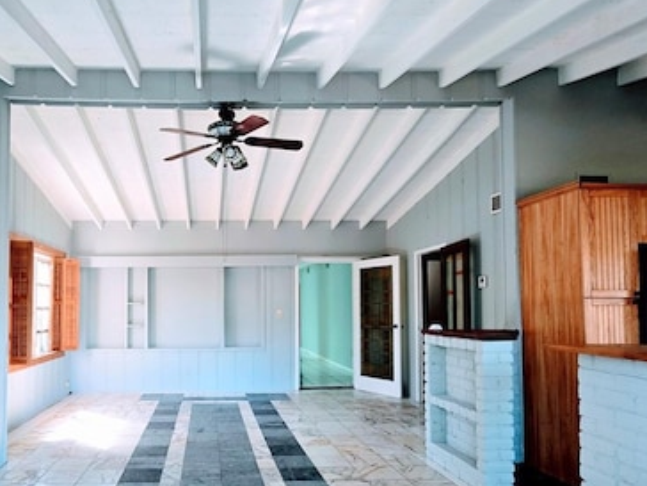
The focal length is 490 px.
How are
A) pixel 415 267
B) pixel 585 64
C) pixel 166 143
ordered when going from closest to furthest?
pixel 585 64, pixel 166 143, pixel 415 267

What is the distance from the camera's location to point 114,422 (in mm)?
5248

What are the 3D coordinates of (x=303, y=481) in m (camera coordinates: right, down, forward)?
(-0.18, 1.87, 3.71)

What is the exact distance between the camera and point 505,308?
468 cm

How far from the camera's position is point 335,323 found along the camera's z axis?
1087 centimetres

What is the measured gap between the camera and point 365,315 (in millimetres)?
8014

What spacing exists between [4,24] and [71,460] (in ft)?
11.4

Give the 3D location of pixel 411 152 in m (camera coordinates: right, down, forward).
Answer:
(0.91, -0.99, 6.02)

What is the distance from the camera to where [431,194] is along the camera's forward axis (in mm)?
6789

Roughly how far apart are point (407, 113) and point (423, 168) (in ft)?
4.40

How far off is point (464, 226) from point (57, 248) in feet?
17.4

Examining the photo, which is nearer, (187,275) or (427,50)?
(427,50)

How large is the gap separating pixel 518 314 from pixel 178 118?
139 inches

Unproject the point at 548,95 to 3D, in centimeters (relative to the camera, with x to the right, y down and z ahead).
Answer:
(180, -120, 475)

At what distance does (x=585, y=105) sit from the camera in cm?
484

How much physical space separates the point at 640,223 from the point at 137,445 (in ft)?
14.9

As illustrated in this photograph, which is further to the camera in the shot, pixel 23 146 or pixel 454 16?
pixel 23 146

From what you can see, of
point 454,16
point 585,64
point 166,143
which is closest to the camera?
point 454,16

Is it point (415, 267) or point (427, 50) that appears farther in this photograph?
point (415, 267)

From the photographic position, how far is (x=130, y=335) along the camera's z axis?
7.33 m

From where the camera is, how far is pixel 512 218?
15.1 ft

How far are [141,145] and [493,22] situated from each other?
3.40 meters

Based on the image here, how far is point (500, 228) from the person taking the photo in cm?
499
